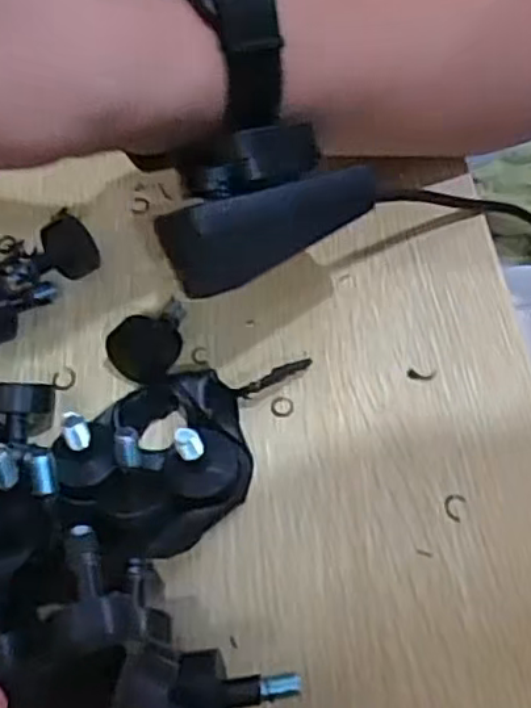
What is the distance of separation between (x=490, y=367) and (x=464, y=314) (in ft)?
0.08

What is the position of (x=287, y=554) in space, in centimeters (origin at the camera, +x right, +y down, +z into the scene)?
(0.7, 6.6, 27.0)

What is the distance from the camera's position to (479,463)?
0.921 ft

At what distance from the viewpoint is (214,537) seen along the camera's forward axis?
0.896 ft

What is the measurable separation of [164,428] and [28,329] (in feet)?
0.23

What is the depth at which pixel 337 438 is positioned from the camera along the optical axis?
28.6cm

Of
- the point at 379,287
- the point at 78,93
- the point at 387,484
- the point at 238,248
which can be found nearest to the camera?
the point at 78,93

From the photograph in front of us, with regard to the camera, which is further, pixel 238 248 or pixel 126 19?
pixel 238 248

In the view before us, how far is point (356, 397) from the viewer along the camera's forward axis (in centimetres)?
29.4

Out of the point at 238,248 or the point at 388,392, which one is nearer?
the point at 238,248

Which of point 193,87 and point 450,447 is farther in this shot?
point 450,447

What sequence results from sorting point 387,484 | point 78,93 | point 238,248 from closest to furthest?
point 78,93 → point 238,248 → point 387,484

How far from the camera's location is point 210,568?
26.9cm

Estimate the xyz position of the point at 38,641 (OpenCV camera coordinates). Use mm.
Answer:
(-58, 73, 210)

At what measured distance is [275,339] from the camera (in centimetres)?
30.8

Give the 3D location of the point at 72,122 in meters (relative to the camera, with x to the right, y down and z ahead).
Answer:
(-0.052, -0.062, 0.208)

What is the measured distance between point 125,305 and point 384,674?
162 mm

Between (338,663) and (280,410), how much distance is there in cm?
8.6

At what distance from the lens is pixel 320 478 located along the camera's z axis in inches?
11.02

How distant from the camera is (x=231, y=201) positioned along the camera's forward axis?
0.24 meters

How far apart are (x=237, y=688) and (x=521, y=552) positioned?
0.10 metres

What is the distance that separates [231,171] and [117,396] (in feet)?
0.34

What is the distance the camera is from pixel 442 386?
29.3cm
